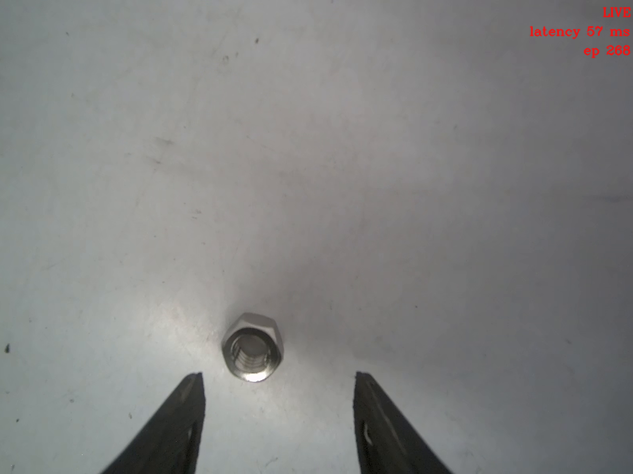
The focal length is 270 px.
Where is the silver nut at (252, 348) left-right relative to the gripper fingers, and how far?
Left by 0.013 meters
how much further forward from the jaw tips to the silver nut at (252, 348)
0.013 meters
